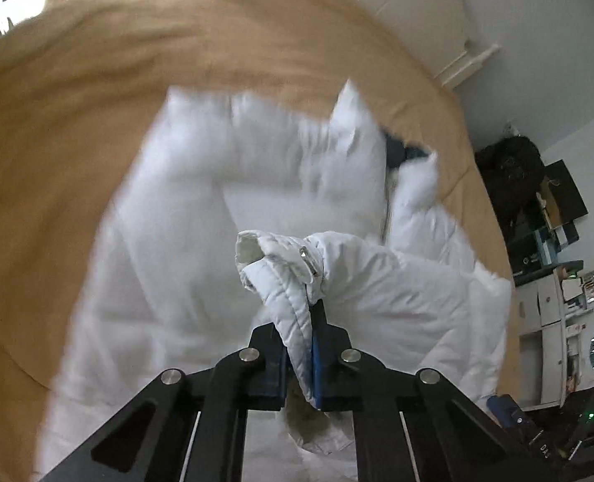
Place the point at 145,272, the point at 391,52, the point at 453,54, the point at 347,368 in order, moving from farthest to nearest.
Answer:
the point at 453,54 → the point at 391,52 → the point at 145,272 → the point at 347,368

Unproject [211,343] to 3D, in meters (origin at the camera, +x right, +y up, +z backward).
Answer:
(-0.053, -0.063, -0.142)

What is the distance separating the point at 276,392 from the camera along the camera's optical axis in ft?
0.207

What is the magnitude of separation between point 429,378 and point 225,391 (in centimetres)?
5.7

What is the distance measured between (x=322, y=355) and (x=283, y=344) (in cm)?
1.5

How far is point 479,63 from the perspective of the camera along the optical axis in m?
0.988

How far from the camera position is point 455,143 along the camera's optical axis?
0.554 metres

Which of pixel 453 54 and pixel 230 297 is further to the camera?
pixel 453 54

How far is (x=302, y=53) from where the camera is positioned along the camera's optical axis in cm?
32.2

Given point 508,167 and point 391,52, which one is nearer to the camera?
point 391,52

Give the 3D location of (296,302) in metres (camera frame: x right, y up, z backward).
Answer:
(0.000, -0.024, -0.097)

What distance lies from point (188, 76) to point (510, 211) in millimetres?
1599

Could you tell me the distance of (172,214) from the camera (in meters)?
0.154

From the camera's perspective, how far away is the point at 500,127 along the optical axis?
4.280ft

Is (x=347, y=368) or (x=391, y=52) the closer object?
(x=347, y=368)

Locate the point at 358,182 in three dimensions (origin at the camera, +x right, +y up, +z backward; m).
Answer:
(0.061, 0.058, -0.243)

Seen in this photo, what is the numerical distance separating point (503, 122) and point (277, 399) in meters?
2.151

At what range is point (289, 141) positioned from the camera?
21.6 cm

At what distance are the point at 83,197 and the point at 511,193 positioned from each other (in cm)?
172.1

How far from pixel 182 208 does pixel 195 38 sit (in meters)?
0.240

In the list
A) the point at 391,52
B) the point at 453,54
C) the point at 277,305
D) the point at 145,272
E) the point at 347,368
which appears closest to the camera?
the point at 347,368

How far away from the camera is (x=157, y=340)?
0.417 feet

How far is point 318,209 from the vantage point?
0.697 feet
